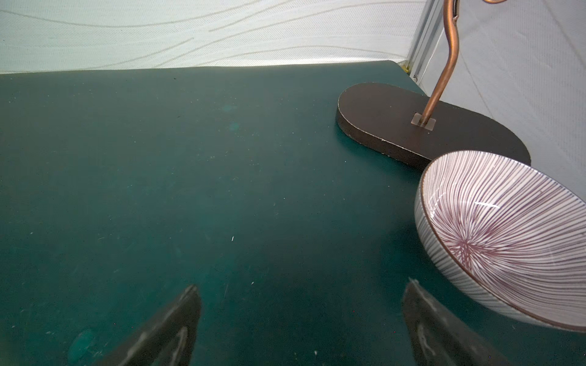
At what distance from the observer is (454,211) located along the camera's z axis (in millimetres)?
178

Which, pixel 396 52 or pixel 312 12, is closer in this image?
pixel 312 12

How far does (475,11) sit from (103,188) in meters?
0.541

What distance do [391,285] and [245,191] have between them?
15.2 cm

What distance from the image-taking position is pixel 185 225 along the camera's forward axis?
187 mm

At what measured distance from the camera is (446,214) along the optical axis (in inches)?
6.95

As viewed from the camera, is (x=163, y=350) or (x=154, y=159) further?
(x=154, y=159)

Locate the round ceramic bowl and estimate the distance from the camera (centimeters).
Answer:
(494, 228), 17.1 centimeters

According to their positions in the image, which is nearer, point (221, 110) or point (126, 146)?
point (126, 146)

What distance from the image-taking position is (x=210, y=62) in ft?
1.272

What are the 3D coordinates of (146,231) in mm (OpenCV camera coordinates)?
(-135, 44, 181)

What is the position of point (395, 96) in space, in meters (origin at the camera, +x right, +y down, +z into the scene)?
(0.146, -0.116, 0.310)

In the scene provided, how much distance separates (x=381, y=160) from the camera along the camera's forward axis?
9.79 inches

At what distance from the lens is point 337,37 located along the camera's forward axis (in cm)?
37.8

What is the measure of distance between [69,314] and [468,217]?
1.029 feet

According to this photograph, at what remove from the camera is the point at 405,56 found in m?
0.412

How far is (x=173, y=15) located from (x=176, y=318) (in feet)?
1.389

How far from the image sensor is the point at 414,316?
8.9 centimetres
